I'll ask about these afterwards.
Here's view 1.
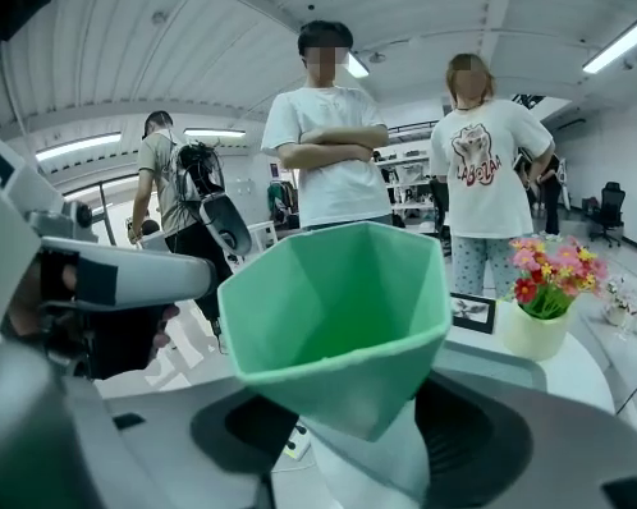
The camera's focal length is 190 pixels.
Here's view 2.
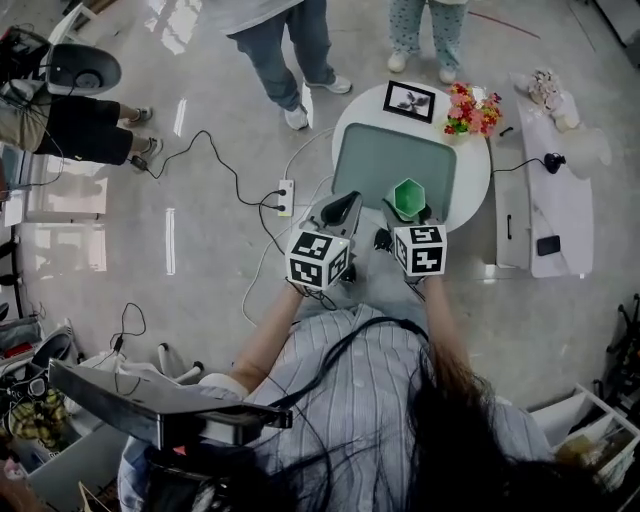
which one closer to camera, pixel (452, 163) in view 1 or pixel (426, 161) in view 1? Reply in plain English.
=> Pixel (452, 163) in view 1, it seems.
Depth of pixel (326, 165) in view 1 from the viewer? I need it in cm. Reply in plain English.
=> Its depth is about 66.7 cm.
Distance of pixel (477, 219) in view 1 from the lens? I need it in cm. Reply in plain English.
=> Maybe 65.9 cm.
